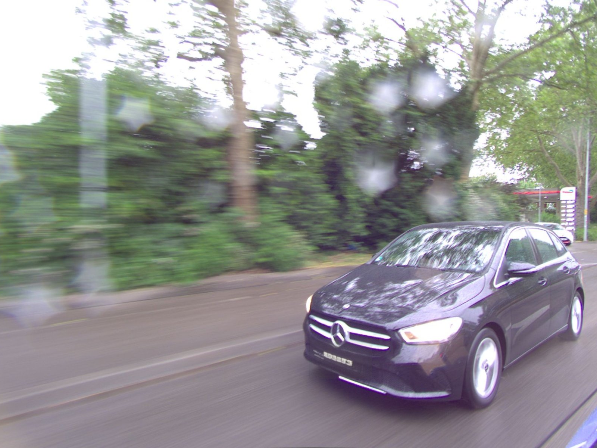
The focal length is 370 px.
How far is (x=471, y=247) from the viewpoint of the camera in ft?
18.9

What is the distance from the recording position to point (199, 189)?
932 cm

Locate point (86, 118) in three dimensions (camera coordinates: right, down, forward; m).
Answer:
(-4.00, -1.92, 7.19)

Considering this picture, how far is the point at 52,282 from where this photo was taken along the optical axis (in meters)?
6.64

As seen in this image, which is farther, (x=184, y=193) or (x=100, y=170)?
(x=184, y=193)

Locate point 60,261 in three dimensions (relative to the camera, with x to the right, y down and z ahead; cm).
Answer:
(-413, 62, 664)

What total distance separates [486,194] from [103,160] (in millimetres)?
15477

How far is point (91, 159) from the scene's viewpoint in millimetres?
6954

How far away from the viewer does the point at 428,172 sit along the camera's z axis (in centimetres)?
1329

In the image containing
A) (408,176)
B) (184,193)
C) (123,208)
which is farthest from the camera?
(408,176)

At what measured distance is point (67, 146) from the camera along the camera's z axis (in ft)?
23.0

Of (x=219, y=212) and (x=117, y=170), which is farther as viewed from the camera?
(x=219, y=212)

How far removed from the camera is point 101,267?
6947 mm

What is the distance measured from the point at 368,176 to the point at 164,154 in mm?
6536

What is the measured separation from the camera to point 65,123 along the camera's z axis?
712cm

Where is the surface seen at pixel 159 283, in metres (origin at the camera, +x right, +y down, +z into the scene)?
(-2.82, 1.16, 7.70)

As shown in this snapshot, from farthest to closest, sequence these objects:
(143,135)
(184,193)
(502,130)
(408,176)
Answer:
(502,130), (408,176), (184,193), (143,135)

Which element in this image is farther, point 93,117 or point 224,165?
point 224,165

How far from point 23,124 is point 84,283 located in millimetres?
2957

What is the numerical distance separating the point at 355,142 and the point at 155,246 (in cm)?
733

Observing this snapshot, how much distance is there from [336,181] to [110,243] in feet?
25.6

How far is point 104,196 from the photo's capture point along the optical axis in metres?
7.05

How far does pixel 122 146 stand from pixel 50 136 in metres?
1.60
